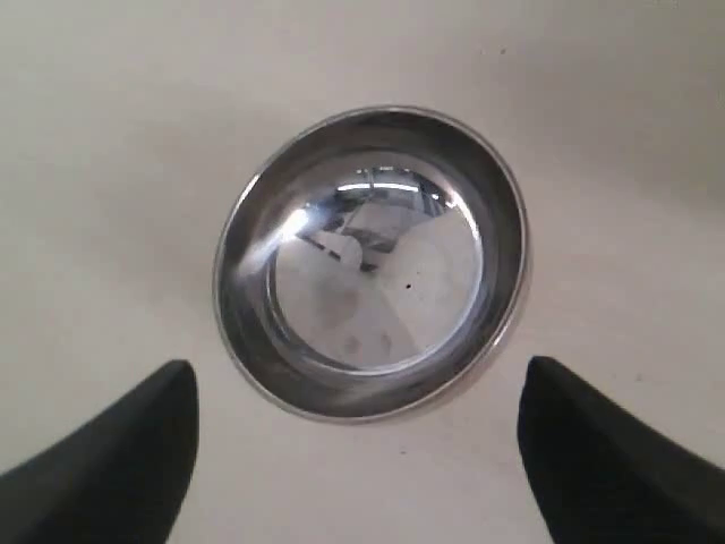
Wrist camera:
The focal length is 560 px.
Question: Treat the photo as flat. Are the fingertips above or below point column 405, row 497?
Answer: Above

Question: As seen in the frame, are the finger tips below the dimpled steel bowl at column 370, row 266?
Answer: Yes

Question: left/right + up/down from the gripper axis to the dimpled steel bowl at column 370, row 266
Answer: Right 0.8 centimeters and down 4.1 centimeters

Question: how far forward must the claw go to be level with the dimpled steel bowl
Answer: Approximately 17.4 centimeters

